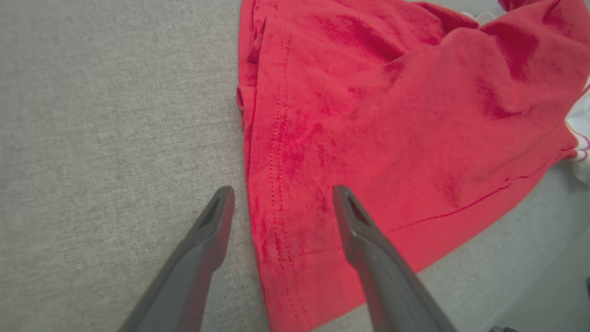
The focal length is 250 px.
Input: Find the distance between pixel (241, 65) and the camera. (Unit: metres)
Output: Around 0.148m.
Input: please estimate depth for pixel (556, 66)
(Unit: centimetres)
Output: Around 16.3cm.
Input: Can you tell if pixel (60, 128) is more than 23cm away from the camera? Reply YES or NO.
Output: NO.
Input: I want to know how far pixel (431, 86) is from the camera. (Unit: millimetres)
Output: Around 149mm.
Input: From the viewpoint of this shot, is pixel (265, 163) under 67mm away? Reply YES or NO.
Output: NO.
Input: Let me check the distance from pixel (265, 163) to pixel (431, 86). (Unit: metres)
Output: Around 0.109m.
